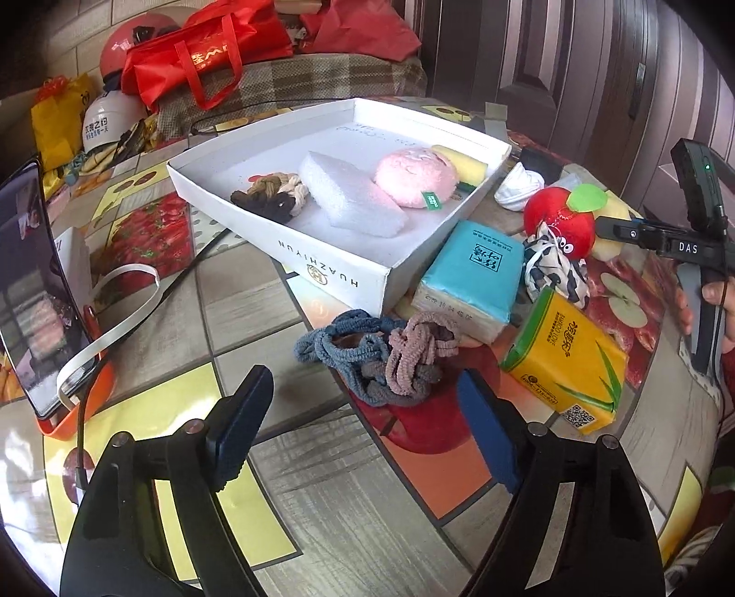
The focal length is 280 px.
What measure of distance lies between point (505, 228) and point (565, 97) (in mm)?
676

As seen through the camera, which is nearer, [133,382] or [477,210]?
[133,382]

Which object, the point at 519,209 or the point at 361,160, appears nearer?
the point at 519,209

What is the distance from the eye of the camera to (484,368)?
13.5 centimetres

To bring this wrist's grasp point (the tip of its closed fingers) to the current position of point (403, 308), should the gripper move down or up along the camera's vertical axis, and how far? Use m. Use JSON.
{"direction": "up", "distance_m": 0.031}

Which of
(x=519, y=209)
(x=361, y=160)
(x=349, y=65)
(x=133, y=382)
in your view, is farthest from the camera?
(x=349, y=65)

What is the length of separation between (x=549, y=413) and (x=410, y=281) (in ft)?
0.347

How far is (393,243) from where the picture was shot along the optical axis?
19.1 cm

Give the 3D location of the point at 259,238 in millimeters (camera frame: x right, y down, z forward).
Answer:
(-66, -39, 168)

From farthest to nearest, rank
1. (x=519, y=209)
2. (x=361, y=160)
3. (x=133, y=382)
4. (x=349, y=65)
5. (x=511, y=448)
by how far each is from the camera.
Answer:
(x=349, y=65) → (x=361, y=160) → (x=519, y=209) → (x=133, y=382) → (x=511, y=448)

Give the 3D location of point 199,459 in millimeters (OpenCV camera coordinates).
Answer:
(-42, 41, 56)

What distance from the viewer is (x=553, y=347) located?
113 mm

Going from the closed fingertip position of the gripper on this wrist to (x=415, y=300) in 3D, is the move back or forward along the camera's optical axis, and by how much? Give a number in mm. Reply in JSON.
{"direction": "forward", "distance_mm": 20}

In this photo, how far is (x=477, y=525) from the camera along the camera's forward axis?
0.085 metres

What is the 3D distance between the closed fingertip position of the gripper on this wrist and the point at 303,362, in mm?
29

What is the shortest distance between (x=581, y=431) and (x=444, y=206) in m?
0.197

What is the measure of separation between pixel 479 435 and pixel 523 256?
0.122 m

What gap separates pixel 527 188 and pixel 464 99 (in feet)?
2.605

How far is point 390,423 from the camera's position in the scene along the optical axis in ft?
0.384

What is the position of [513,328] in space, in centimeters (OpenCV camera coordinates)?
(9.0, 1.6, 15.3)

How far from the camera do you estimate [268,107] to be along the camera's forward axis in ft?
1.779

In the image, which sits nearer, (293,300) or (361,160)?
(293,300)

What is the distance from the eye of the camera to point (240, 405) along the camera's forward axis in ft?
0.261

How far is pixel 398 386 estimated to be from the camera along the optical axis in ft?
0.339

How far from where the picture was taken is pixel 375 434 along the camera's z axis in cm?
11.4

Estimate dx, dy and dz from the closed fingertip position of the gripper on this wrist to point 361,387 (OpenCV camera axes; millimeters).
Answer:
(-1, 2, -14)

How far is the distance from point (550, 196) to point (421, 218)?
0.367 feet
